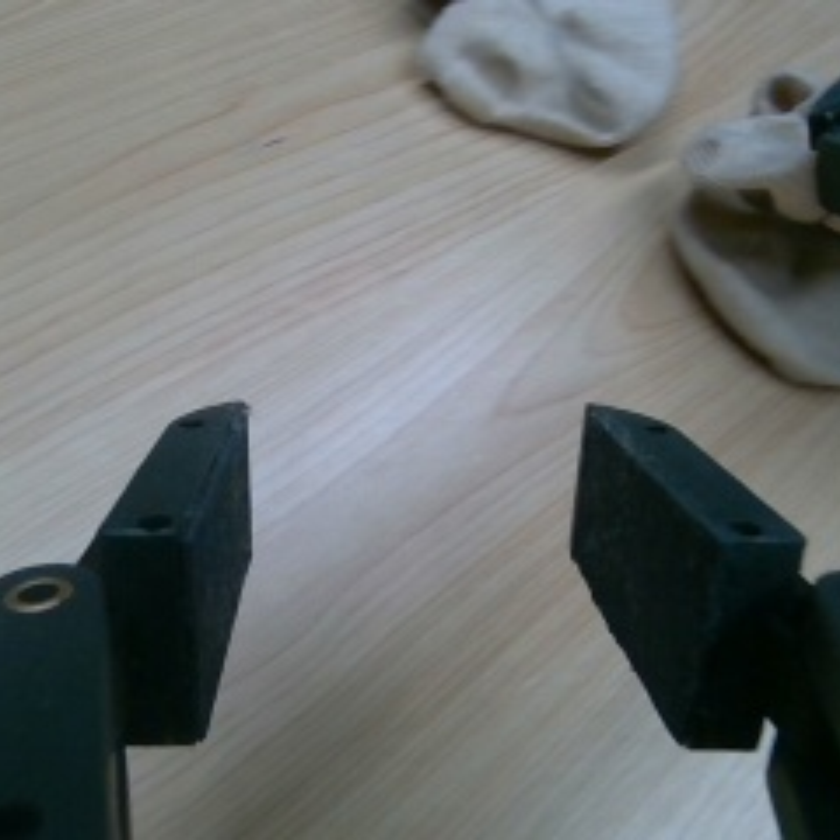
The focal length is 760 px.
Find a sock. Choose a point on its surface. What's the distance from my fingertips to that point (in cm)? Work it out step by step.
Where the fingertips would meet: pixel (408, 471), depth ≈ 11.4 cm
Sock: pixel (558, 68), depth ≈ 23.0 cm
Ahead = object depth - fingertip depth = 23.0 - 11.4 = 11.6 cm
Right of the fingertips ≈ 5.6 cm
Down from the fingertips ≈ -11.5 cm
Distance = √(ahead² + right² + down²) = √(11.6² + 5.6² + (-11.5)²) = 17.3 cm
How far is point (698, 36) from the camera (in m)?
0.277
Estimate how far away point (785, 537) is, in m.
0.070
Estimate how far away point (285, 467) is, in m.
0.163
